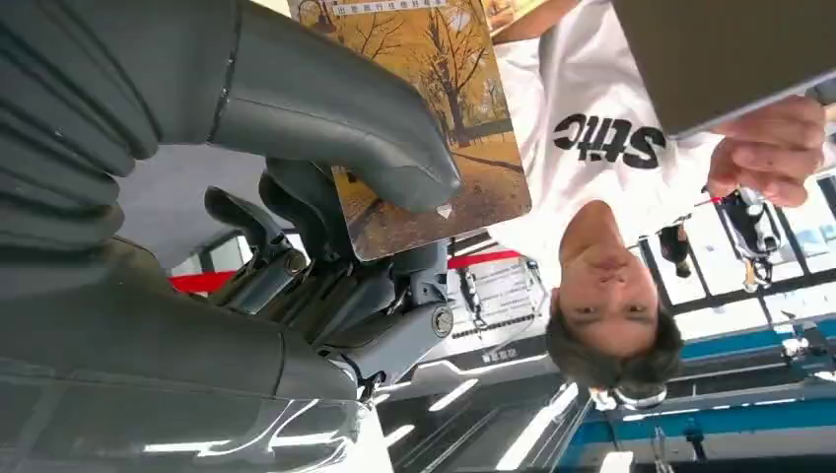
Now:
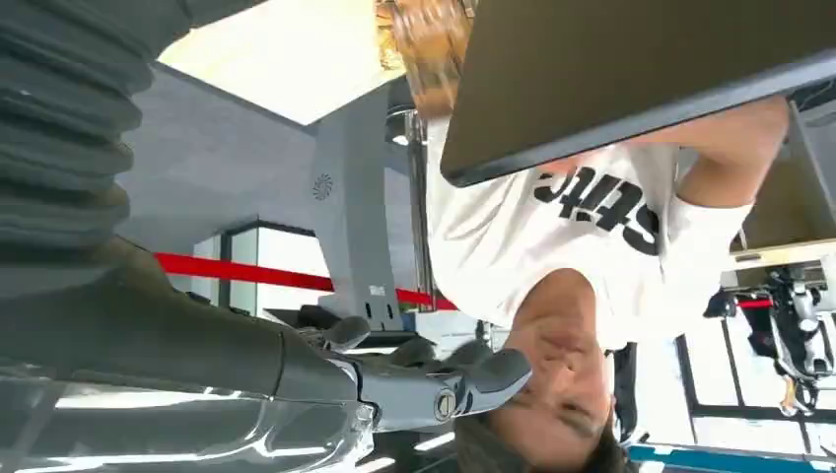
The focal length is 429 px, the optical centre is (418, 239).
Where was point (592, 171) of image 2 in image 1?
[596, 118]
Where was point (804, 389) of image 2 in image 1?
[760, 267]
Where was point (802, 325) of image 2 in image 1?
[750, 211]
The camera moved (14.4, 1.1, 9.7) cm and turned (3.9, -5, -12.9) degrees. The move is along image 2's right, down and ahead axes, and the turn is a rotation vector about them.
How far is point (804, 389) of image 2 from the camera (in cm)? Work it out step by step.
Same point in image 1: (760, 267)
Lens distortion: small
Corrected for the turn = (760, 267) rotated by (-3.9, 5, 12.9) degrees = (811, 387)
Disparity in x = 811 - 804 = 7 px, too small to triangulate
Depth by eye ~ 298.2 cm
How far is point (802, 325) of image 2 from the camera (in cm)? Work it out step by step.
Same point in image 1: (750, 211)
Lens distortion: small
Corrected for the turn = (750, 211) rotated by (-3.9, 5, 12.9) degrees = (810, 324)
Disparity in x = 810 - 802 = 8 px, too small to triangulate
Depth by eye ~ 286.1 cm
